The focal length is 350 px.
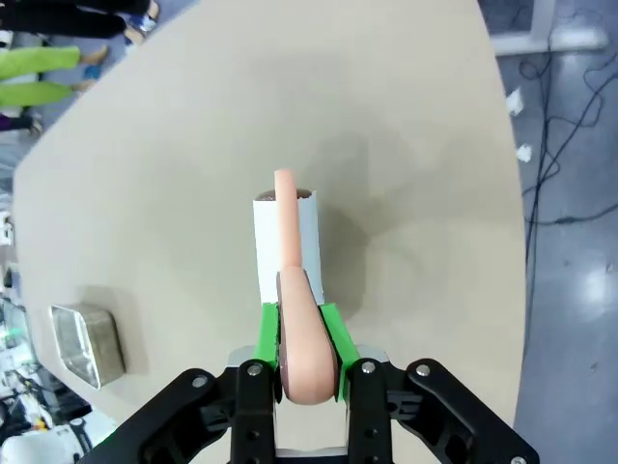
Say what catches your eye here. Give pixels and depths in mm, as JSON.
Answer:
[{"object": "roller", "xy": [285, 246], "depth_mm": 178}]

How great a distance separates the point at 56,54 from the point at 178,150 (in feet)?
7.420

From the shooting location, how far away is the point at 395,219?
0.245 m

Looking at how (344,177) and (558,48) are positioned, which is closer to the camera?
(344,177)

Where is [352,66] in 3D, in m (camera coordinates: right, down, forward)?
(0.032, -0.132, 0.246)

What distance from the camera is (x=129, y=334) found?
44.5cm

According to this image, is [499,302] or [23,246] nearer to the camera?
[499,302]

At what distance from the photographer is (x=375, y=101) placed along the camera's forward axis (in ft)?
0.791

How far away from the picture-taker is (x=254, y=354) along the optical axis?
12.0 cm

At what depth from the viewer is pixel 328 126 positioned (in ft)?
0.860

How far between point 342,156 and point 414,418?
0.199 m

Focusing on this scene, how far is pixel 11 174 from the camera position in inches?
69.69

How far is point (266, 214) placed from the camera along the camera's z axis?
0.201 m

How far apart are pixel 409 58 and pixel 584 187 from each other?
959 mm

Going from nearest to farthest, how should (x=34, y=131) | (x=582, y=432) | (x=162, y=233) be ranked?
(x=162, y=233), (x=582, y=432), (x=34, y=131)

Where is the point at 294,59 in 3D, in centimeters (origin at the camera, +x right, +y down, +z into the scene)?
(-1.4, -15.1, 27.1)

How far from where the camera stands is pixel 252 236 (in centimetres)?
31.1

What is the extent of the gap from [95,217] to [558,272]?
118.2 cm
